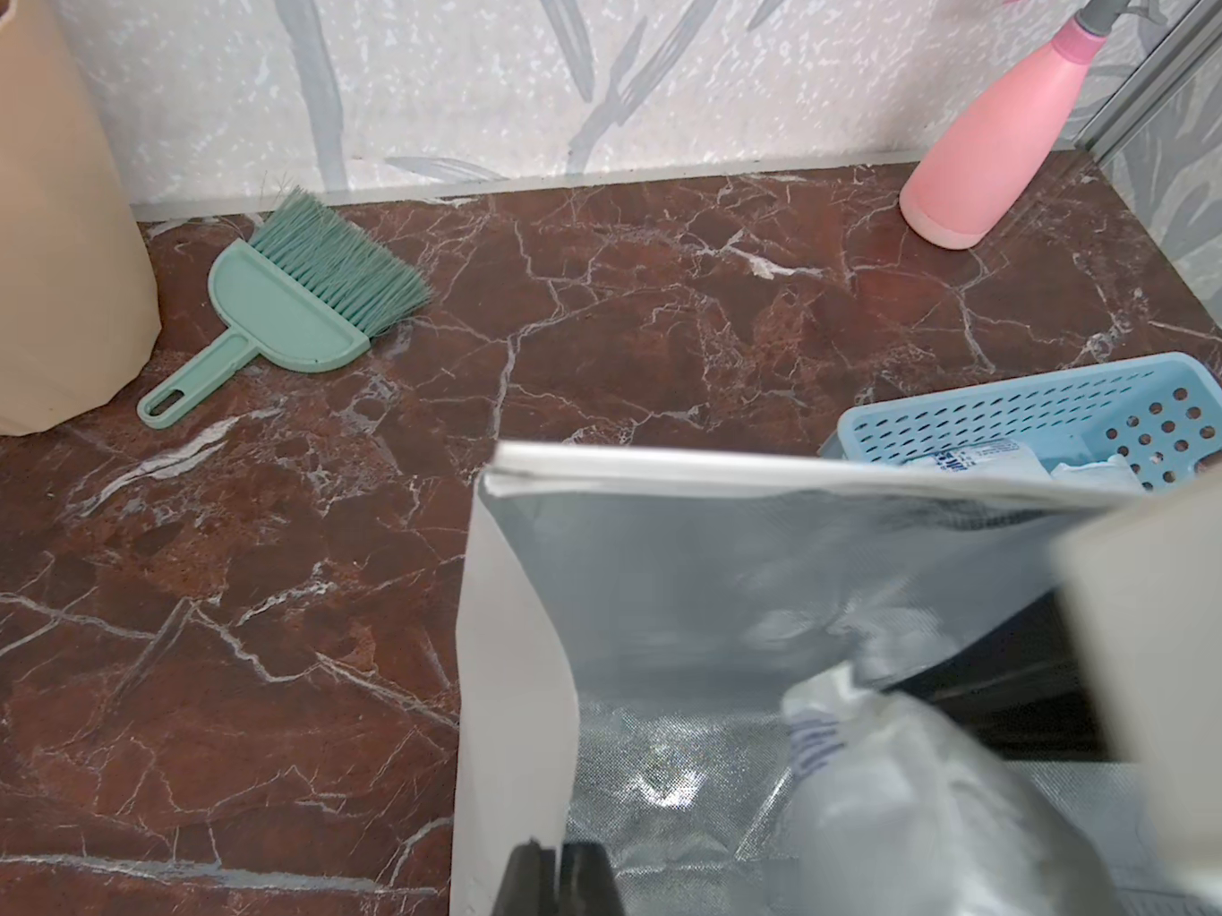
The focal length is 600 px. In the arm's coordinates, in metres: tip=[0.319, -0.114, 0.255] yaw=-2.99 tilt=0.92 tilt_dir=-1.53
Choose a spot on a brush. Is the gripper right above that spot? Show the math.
Brush: at (308, 288)
Going straight down, the gripper lands at: (489, 849)
Offset right in the image ~ -0.142 m
Offset up in the image ~ 0.328 m
Image right, in the arm's axes = (cos(yaw), sin(yaw)) = (cos(-2.99), sin(-2.99)) = (-0.989, -0.151)
Image up, in the arm's axes = (-sin(yaw), cos(yaw)) = (0.151, -0.989)
Move = offset right * image right + offset up * image up = -0.142 * (-0.989, -0.151) + 0.328 * (0.151, -0.989) = (0.190, -0.303) m
New position = tip + move = (0.319, -0.114) + (0.190, -0.303) = (0.509, -0.417) m
Distance to move = sqrt(0.190**2 + (-0.303)**2) = 0.358 m
Lined up (within 0.02 m)? 0.358 >= 0.02, so no
